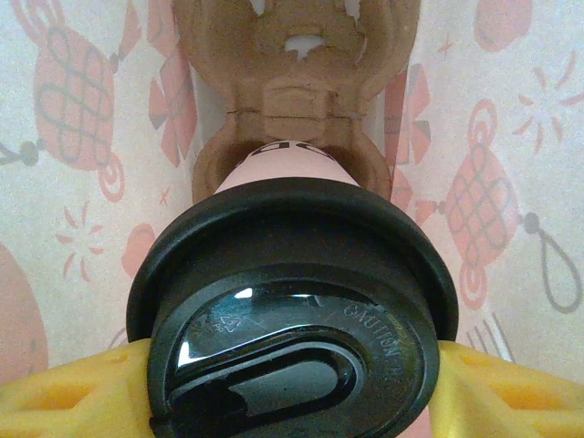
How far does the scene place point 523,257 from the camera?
0.092 metres

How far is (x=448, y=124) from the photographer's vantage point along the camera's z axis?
133 millimetres

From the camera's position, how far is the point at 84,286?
0.099m

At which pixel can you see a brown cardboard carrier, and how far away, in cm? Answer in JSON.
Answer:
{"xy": [297, 82], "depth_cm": 17.6}

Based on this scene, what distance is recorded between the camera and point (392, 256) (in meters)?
0.083

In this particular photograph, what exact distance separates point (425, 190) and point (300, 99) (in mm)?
75

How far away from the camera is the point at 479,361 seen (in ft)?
0.257

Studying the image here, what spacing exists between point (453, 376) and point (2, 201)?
0.099m

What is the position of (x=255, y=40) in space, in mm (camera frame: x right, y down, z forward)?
(-19, -97, 191)

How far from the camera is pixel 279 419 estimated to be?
0.278 feet

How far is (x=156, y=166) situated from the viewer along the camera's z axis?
14.9 centimetres

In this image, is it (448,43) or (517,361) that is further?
(448,43)

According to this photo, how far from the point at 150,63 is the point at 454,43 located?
4.53 inches

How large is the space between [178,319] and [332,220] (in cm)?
3.9

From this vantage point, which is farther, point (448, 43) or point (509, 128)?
point (448, 43)

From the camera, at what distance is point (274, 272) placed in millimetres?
70

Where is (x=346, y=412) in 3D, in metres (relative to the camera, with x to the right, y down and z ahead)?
(0.013, 0.046, 0.087)

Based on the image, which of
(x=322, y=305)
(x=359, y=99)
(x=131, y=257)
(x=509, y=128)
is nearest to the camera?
(x=322, y=305)

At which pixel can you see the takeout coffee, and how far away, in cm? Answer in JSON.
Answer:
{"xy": [292, 301], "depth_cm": 7.3}
